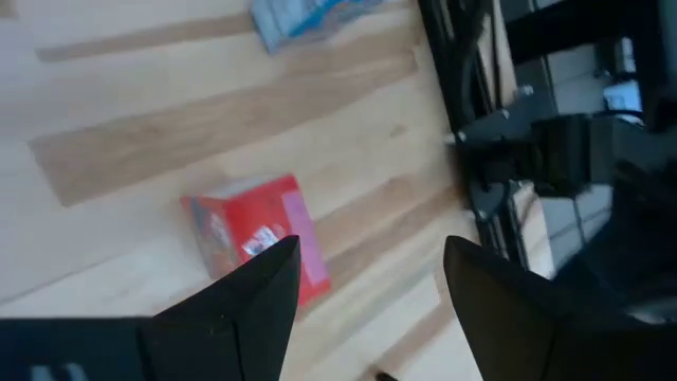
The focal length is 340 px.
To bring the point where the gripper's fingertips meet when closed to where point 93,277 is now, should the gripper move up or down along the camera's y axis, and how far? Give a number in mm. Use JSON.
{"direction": "down", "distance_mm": 39}

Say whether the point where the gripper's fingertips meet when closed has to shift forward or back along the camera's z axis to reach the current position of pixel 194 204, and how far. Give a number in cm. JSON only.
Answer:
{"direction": "forward", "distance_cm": 14.3}

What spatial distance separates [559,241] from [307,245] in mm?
2750

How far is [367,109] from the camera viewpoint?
37.2 cm

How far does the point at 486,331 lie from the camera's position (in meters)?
0.08

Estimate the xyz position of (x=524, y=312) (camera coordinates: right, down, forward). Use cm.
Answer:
(3.6, 2.3, 6.6)

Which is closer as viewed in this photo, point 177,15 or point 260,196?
point 260,196

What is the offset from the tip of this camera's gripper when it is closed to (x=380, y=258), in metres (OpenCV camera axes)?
(0.034, 0.054, 0.273)

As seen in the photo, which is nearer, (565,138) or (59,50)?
(59,50)

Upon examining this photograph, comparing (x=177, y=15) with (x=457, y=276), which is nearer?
(x=457, y=276)

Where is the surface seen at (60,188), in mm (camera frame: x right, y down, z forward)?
(-185, -3, 223)

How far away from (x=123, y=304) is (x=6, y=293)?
0.06 metres

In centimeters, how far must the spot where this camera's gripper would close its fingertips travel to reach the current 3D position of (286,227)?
8.7

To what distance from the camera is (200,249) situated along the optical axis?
0.897 ft

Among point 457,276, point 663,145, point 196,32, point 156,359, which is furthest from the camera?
point 663,145

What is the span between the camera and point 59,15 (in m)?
0.22

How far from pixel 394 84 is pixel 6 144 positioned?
34.0cm

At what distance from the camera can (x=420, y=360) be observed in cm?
42.0

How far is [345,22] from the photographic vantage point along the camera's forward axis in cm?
29.3

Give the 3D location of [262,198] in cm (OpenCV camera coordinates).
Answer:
(-4.1, 0.2, 18.0)

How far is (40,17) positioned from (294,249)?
253 mm

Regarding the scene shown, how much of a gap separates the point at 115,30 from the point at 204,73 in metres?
0.06

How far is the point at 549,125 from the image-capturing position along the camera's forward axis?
383mm

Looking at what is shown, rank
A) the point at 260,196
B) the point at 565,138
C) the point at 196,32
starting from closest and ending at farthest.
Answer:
1. the point at 260,196
2. the point at 196,32
3. the point at 565,138

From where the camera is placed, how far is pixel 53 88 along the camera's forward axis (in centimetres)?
22.0

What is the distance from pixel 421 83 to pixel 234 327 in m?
0.41

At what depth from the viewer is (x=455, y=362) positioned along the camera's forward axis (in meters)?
0.46
